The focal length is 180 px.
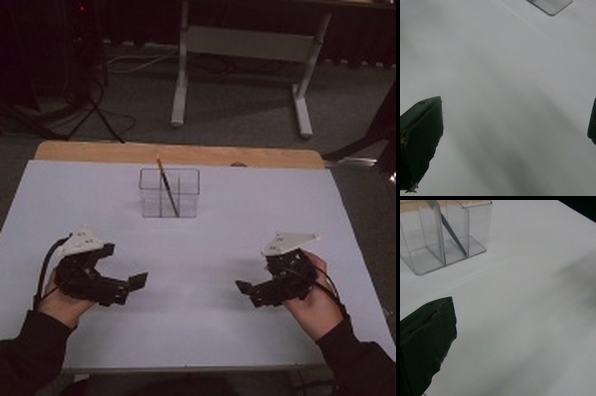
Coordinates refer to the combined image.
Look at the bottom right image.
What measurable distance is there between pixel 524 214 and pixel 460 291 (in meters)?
0.30

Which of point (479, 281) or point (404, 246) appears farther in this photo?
point (479, 281)

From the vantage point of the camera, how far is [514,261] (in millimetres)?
322

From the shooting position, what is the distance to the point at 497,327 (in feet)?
0.76

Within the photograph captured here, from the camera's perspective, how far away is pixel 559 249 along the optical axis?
0.37 m

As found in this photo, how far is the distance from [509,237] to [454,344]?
9.97 inches

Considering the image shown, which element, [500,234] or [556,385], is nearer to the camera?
[556,385]

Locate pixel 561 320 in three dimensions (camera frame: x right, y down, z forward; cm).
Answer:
(9.3, 3.3, 25.0)

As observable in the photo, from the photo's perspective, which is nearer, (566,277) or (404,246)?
(404,246)

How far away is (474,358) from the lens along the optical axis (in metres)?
0.20

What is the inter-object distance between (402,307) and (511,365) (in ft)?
0.49

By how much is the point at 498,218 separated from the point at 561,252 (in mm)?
168

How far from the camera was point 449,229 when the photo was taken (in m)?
0.25

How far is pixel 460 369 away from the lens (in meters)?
0.19

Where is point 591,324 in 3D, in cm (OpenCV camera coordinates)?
(14.2, 4.1, 25.1)

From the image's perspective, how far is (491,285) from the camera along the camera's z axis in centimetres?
27.7

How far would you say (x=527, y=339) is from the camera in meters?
0.22
